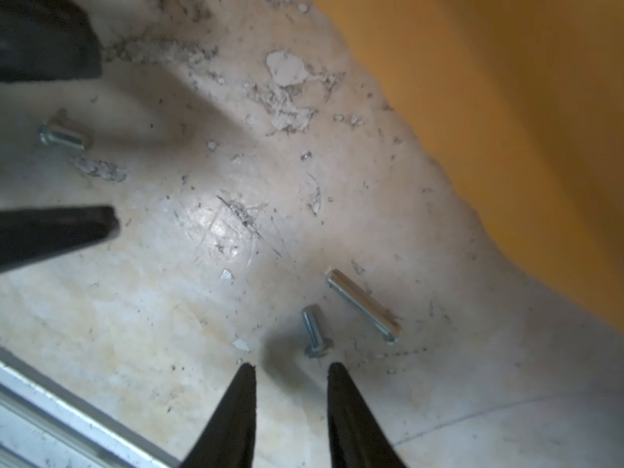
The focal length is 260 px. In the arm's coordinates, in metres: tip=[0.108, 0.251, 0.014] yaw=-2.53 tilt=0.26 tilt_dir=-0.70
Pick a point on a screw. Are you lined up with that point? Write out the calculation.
Screw: pixel (320, 346)
Going straight down, the gripper lands at: (279, 361)
Error right in the picture: about 0.016 m
Error up in the picture: about 0.007 m
Picture right, in the arm's axes = (cos(yaw), sin(yaw)) = (cos(-2.53), sin(-2.53)) = (-0.819, -0.574)
Picture up, in the arm's axes = (-sin(yaw), cos(yaw)) = (0.574, -0.819)
Move = error right * picture right + error up * picture up = 0.016 * (-0.819, -0.574) + 0.007 * (0.574, -0.819) = (-0.009, -0.015) m
New position = tip + move = (0.108, 0.251) + (-0.009, -0.015) = (0.099, 0.236) m
Length of the move = sqrt((-0.009)^2 + (-0.015)^2) = 0.017 m
Lined up (within 0.02 m)? 0.017 < 0.02, so yes
